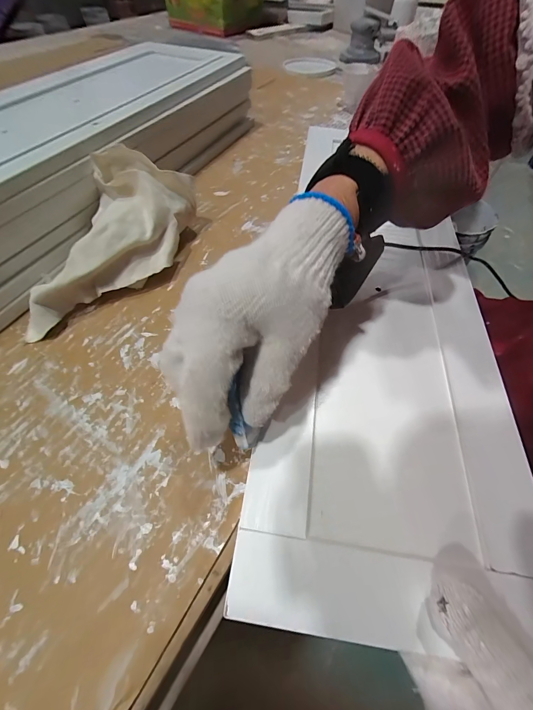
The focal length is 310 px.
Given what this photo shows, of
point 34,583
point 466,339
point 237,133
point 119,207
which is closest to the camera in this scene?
point 34,583

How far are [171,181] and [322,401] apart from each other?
0.256m

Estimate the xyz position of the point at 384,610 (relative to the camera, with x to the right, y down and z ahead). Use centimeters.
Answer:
(6.0, 13.1, 15.6)

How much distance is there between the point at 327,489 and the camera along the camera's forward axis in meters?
0.192

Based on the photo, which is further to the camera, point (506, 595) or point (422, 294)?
point (422, 294)

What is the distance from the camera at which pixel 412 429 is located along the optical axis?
0.704 ft

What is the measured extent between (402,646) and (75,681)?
0.521ft

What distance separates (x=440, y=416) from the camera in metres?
0.218

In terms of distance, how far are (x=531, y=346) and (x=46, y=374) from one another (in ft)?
1.356

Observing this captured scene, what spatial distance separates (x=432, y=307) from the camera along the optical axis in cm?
27.5

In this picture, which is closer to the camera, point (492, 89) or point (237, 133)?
point (492, 89)

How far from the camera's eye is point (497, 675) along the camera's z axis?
0.434ft

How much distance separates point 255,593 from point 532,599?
145 mm

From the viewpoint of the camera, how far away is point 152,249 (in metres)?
0.290

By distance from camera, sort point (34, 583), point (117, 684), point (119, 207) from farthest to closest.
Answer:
point (119, 207)
point (34, 583)
point (117, 684)

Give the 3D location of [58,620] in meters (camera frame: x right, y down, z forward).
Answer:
(-0.108, 0.137, 0.158)

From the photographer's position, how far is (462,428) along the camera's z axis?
21.5 cm

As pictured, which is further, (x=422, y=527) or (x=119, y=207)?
(x=119, y=207)

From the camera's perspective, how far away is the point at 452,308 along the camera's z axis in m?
0.273

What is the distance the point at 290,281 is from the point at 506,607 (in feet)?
0.657

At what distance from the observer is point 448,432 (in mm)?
213

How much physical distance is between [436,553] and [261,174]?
17.82 inches

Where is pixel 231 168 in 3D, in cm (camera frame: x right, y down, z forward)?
(-5.0, -26.5, 43.4)
